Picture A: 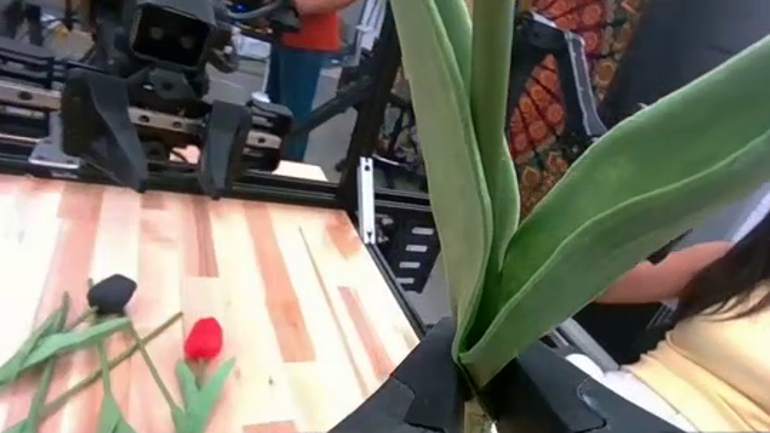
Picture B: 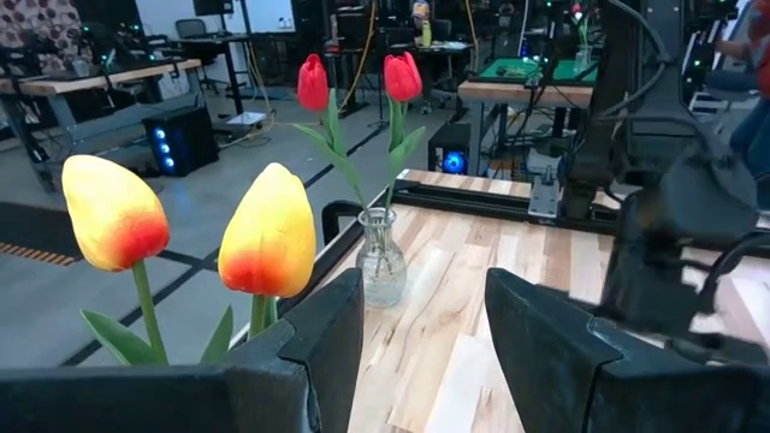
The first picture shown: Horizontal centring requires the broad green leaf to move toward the left.
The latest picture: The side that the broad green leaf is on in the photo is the left.
